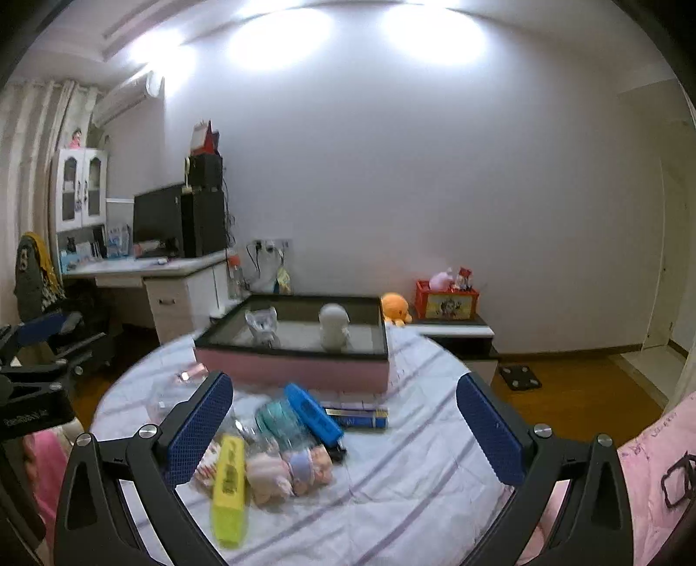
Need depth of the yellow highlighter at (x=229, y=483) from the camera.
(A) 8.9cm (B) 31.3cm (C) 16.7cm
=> (C)
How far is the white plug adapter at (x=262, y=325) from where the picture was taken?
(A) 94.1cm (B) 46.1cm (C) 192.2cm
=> (B)
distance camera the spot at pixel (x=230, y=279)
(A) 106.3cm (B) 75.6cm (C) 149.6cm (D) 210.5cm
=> (C)
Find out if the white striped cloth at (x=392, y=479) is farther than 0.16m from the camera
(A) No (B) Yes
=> (B)
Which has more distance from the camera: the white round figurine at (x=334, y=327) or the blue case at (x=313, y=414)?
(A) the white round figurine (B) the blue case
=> (A)
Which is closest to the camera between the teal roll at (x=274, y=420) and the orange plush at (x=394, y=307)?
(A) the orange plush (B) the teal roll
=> (B)
